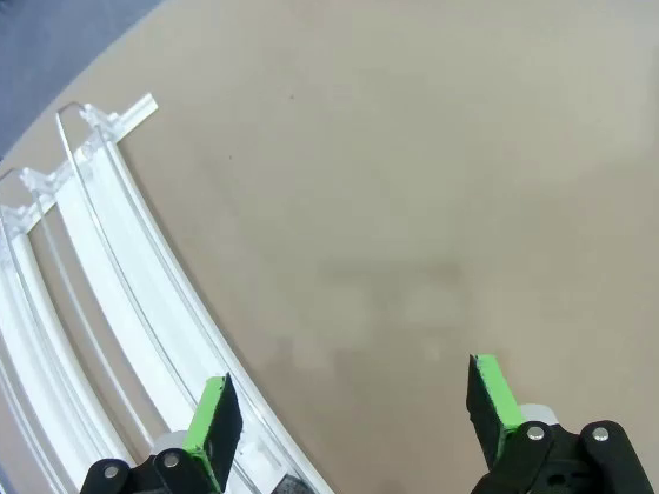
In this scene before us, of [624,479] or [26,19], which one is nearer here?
[624,479]

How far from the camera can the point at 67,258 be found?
0.279 m

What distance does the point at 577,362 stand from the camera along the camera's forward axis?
218 mm

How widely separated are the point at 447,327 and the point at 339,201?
0.321 feet

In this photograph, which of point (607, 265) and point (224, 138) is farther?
point (224, 138)

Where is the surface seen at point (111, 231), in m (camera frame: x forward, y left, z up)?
(0.273, 0.154, 0.012)

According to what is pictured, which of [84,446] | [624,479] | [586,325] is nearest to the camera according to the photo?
[624,479]

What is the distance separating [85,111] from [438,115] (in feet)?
0.887

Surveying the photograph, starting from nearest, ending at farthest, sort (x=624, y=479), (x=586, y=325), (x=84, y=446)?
(x=624, y=479) < (x=586, y=325) < (x=84, y=446)

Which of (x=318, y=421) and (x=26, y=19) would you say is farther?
(x=26, y=19)

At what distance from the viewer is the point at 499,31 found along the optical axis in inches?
10.03

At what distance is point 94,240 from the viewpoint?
27.4cm

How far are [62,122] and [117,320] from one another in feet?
0.587

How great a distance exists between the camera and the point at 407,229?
24.5 cm

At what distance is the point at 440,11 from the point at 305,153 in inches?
5.64

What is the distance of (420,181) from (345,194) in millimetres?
46

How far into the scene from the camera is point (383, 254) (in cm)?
24.6

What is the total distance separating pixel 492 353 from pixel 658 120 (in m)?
0.206

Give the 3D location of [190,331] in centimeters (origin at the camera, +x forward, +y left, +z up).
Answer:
(25.2, 8.7, -5.2)

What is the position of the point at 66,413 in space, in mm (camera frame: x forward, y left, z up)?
(260, 198, -123)

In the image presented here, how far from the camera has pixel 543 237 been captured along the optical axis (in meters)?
0.232

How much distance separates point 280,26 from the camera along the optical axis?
0.919 ft

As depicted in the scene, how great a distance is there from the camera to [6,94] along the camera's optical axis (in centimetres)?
132.2
